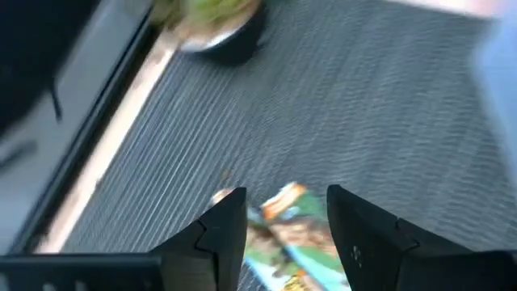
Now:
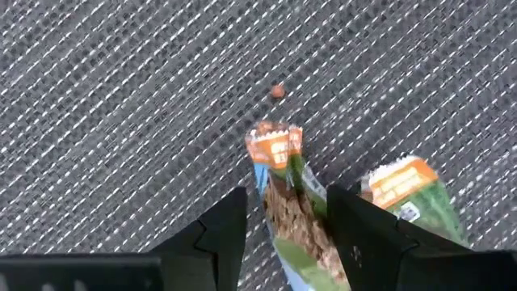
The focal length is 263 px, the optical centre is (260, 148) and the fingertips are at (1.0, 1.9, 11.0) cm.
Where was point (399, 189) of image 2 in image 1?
[287, 202]
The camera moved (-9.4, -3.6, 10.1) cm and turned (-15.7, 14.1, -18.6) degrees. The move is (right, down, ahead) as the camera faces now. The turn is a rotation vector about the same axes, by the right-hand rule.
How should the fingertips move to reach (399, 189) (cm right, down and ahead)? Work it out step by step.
Match in image 1: (287, 202)
Lens distortion: small
Without the rotation = (287, 202) rotated by (15.7, -14.1, 18.6) degrees = (216, 125)
Disparity in x = 216 − 399 = -183 px
Pixels from centre = 216 − 260 = -44 px
Depth = (focal length × move right − pixels from centre × move ahead) / disparity = (263 × (-9.4) − (-44) × 10.1) / (-183) = (-2472.2 − (-444.4)) / (-183) = -2027.8 / (-183) = 11.1 cm
Right of the camera = (x − centre x) × depth / focal length = (399 − 260) × 11.1 / 263 = 5.9 cm
Down from the camera = (y − centre y) × depth / focal length = (189 − 148) × 11.1 / 263 = 1.7 cm
From the fingertips = (right, down, depth) − fingertips = (5.9, 1.7, 11.1) − (1.0, 1.9, 11.0) = (4.9, -0.2, 0.1) cm
Between the fingers? maybe
